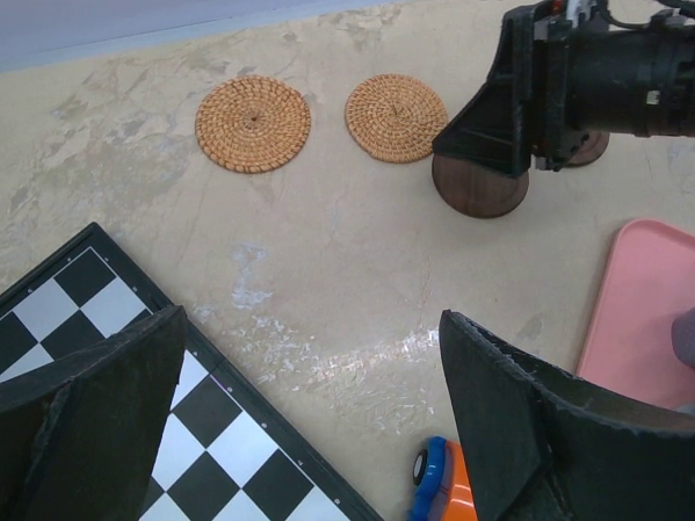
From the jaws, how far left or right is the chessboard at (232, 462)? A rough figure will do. Left 6 cm.
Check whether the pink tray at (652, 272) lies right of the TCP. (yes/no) Yes.
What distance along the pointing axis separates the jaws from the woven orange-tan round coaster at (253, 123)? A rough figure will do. 29 cm.
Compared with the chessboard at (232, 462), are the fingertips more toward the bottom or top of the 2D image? Top.
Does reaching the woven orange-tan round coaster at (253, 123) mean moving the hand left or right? Left.
